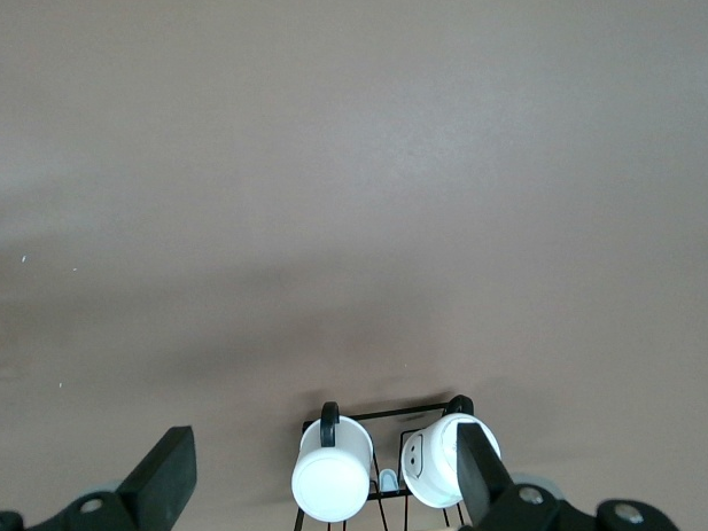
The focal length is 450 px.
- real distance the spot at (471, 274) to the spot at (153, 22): 52 cm.
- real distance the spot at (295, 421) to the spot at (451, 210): 37 cm.
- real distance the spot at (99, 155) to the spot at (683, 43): 75 cm.
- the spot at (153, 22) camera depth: 56 cm.
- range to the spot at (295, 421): 63 cm.
